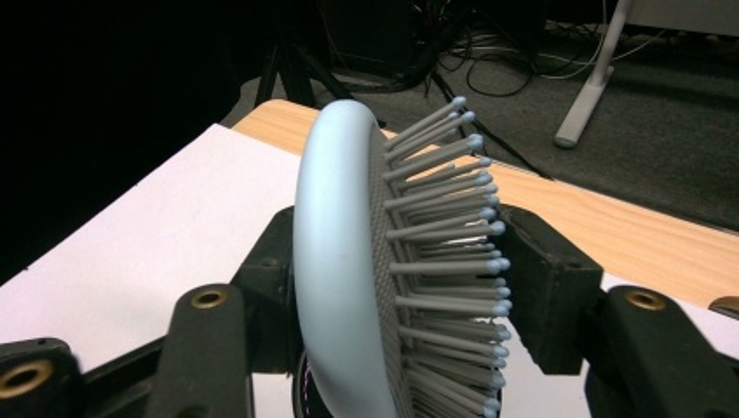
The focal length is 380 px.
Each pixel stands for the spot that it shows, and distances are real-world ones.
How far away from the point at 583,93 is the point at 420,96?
0.60m

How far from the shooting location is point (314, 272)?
0.06 metres

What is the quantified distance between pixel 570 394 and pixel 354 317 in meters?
0.23

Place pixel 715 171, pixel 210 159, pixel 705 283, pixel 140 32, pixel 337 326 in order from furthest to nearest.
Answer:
pixel 715 171, pixel 140 32, pixel 210 159, pixel 705 283, pixel 337 326

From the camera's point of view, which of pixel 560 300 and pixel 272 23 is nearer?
pixel 560 300

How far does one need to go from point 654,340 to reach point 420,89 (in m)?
1.64

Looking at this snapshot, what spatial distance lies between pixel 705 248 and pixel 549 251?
333mm

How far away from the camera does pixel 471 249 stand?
8.6cm

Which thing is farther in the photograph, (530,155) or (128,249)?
(530,155)

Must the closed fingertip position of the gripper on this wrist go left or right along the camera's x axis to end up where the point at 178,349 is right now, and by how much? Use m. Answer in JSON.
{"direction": "left", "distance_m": 0.036}

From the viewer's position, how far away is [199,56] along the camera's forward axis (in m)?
1.20

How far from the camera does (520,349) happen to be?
0.841 feet

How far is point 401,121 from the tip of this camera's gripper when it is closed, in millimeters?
1420

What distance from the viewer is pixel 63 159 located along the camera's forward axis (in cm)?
94.3

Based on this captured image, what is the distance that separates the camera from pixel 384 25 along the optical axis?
144.3cm

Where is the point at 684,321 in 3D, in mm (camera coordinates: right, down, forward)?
(50, 18, 60)

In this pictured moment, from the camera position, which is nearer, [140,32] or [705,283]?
[705,283]

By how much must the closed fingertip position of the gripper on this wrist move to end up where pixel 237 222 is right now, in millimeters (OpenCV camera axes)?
(-135, 7, 253)

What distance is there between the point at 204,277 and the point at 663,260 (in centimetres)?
38.2

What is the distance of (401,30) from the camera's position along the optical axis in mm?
1436

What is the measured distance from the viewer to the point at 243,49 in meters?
1.39

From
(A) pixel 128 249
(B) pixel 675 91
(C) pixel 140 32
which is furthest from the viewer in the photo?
(B) pixel 675 91

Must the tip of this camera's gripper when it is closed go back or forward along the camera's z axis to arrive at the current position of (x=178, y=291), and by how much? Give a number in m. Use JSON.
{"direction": "forward", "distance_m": 0.209}

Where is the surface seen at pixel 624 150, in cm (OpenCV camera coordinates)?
(83.9, -18.9, 123.4)

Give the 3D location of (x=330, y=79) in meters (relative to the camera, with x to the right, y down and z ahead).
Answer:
(-0.144, -0.481, 1.410)

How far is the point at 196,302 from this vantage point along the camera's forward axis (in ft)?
0.21
